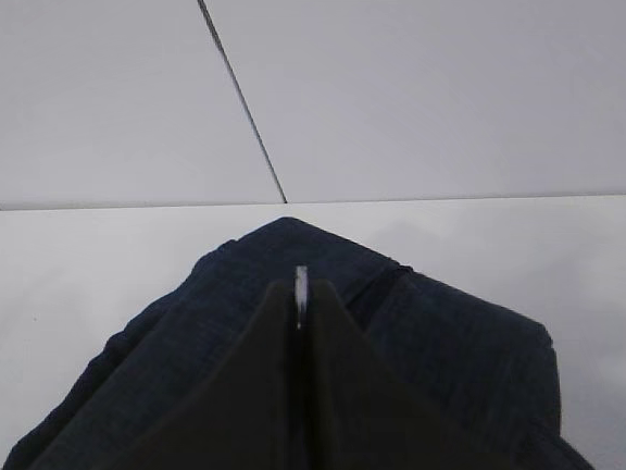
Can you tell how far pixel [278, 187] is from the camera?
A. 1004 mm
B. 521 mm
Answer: B
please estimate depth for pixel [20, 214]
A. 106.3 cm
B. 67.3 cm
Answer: B
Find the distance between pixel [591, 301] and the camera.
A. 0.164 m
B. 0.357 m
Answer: B
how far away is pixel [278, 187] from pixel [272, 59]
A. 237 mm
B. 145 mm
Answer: B
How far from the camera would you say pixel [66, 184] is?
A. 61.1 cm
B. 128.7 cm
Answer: A
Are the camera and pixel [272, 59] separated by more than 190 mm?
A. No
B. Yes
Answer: B
